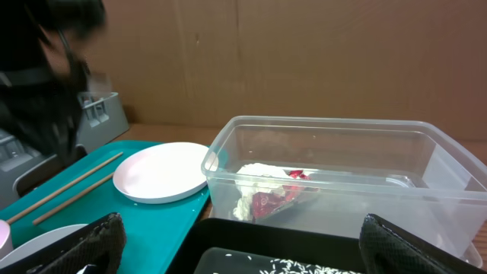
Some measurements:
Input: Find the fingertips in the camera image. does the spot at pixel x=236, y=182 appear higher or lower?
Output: Higher
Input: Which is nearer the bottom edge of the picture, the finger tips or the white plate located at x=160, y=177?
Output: The finger tips
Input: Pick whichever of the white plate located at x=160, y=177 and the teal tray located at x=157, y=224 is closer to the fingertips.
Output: The teal tray
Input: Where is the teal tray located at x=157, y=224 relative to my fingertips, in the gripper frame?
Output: Left: 121 mm, down: 190 mm and forward: 195 mm
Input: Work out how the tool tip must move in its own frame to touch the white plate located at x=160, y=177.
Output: Left: 149 mm, down: 184 mm and forward: 303 mm
